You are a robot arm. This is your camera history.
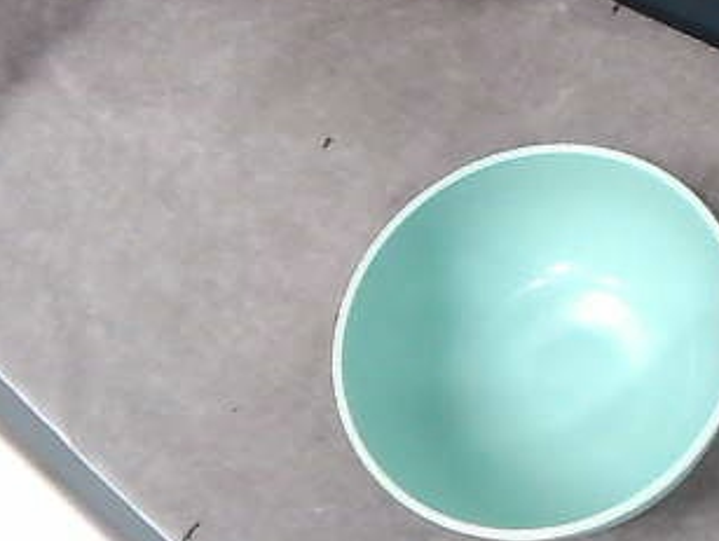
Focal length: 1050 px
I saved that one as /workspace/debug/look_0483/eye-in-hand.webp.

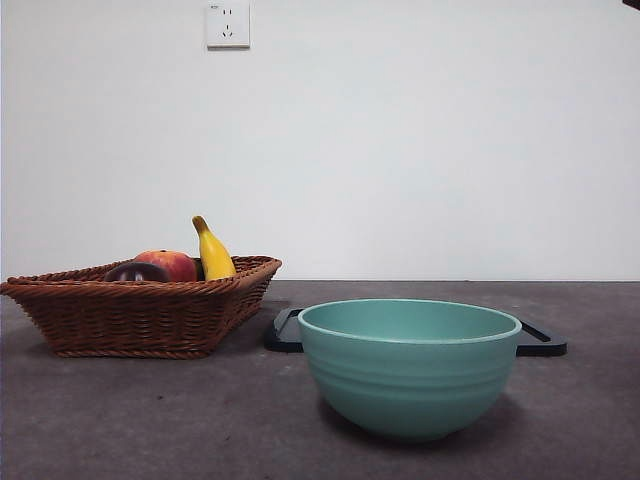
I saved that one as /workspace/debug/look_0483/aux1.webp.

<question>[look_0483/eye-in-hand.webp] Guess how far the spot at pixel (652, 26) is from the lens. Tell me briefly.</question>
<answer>Around 15.3 inches.</answer>
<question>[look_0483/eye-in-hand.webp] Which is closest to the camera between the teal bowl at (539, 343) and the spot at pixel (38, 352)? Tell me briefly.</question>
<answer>The teal bowl at (539, 343), by the look of it.</answer>
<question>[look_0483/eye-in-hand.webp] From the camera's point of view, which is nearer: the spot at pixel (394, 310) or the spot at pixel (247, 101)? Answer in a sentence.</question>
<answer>The spot at pixel (394, 310) is closer.</answer>
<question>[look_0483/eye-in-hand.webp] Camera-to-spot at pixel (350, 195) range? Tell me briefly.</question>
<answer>Roughly 16.2 inches from the viewpoint.</answer>
